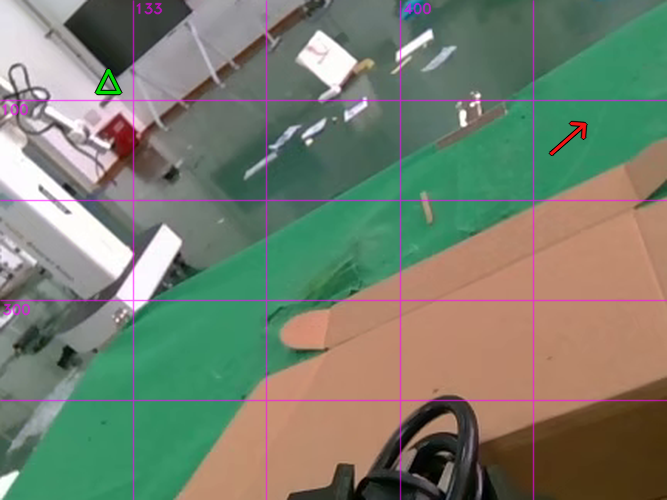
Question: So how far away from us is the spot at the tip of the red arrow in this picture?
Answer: The depth of the spot at the tip of the red arrow is 0.44 metres.

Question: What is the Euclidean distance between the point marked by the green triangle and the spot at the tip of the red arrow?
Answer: The distance separating the point marked by the green triangle and the spot at the tip of the red arrow is roughly 8.49 metres.

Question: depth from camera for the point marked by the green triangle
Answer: Along the camera's viewing axis, the point marked by the green triangle is 8.07 metres out.

